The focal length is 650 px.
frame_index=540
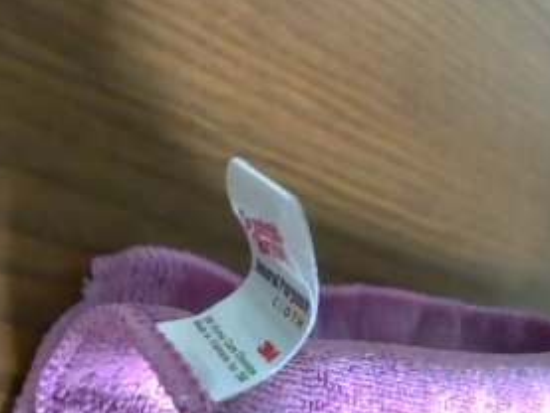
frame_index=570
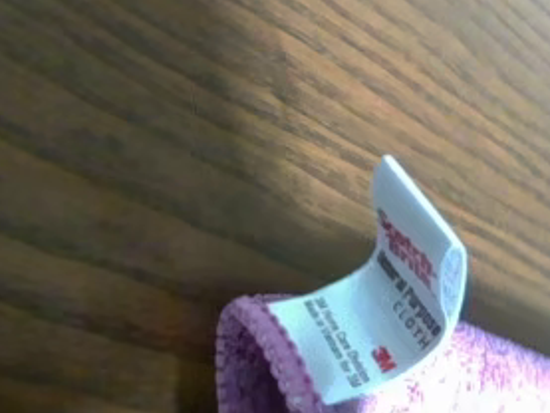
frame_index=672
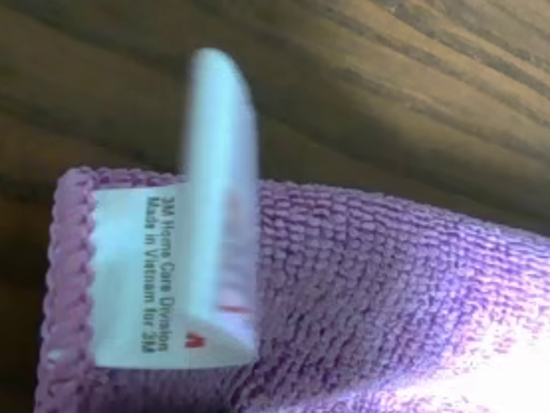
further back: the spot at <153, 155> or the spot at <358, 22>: The spot at <358, 22>
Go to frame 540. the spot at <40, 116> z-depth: 14cm
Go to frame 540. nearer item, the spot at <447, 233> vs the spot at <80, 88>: The spot at <80, 88>
